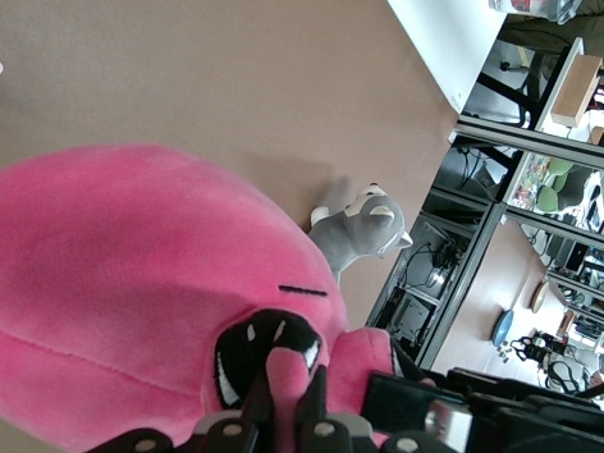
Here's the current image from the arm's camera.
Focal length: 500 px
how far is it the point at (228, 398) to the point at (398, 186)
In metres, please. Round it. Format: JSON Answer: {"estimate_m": 1.01}
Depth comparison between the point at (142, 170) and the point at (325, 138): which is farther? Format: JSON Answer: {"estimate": "point at (325, 138)"}
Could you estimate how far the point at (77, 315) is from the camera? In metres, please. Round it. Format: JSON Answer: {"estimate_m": 0.17}
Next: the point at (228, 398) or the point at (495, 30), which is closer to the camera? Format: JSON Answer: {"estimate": "point at (228, 398)"}
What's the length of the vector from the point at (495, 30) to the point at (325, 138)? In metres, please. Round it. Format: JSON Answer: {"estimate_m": 0.67}
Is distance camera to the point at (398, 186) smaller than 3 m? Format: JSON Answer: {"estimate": true}
